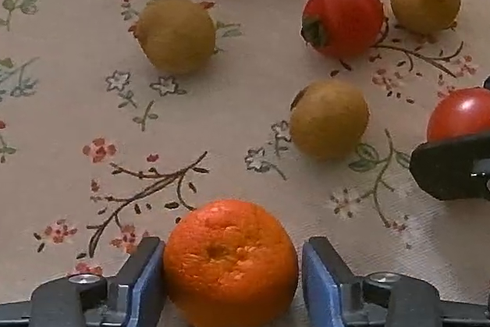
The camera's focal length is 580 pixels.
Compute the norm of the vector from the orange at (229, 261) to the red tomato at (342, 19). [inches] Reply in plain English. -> The real-world distance between the orange at (229, 261) and the red tomato at (342, 19) is approximately 3.9 inches.
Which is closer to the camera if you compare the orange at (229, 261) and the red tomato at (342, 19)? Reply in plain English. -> Comparing the orange at (229, 261) with the red tomato at (342, 19), the nearer to the camera is the orange.
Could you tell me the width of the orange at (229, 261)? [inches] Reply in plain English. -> The breadth of the orange at (229, 261) is about 1.3 inches.
